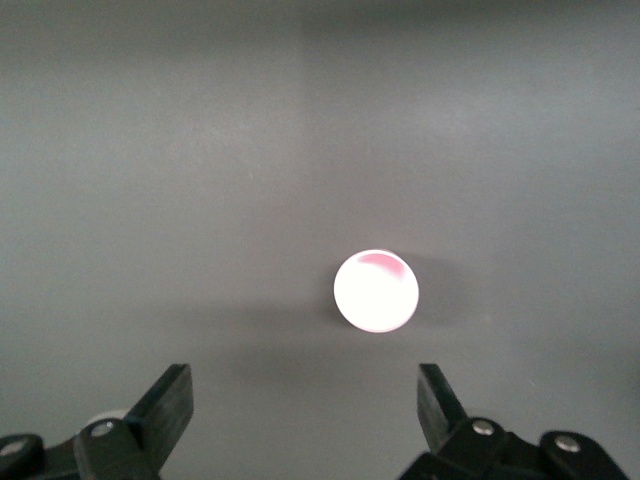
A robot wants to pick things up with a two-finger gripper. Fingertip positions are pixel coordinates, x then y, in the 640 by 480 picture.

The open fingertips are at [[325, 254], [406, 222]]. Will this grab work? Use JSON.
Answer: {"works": false, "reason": "slips"}

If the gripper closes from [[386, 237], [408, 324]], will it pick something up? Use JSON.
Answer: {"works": true}

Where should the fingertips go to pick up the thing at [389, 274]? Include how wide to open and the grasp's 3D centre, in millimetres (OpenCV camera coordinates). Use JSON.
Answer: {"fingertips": [[333, 272], [422, 297]], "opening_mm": 90, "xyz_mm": [54, 43, 382]}

